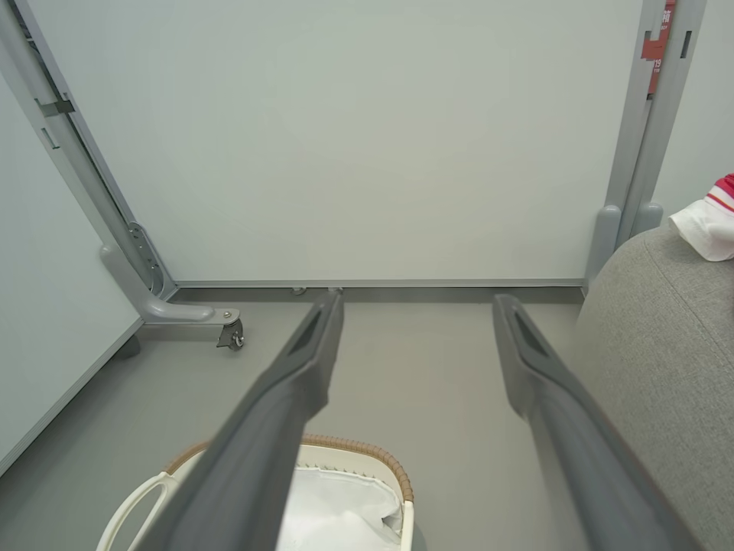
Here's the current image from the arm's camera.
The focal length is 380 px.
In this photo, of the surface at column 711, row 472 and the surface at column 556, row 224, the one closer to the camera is the surface at column 711, row 472.
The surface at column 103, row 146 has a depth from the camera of 76 cm.
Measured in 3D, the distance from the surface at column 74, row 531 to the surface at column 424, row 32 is 89 cm.
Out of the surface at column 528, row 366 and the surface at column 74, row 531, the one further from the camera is the surface at column 74, row 531.
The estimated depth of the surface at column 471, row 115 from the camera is 59 cm.
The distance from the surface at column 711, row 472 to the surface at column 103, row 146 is 99 cm.
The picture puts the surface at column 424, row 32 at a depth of 54 cm.
